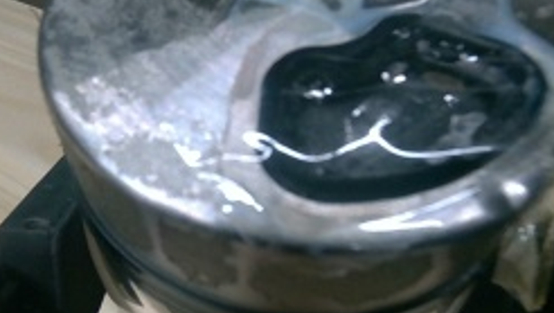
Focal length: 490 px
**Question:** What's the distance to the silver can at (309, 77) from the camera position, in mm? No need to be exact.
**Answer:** 57 mm

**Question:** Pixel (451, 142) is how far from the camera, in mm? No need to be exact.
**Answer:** 54 mm

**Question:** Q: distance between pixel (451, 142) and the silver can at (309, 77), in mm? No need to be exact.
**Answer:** 17 mm

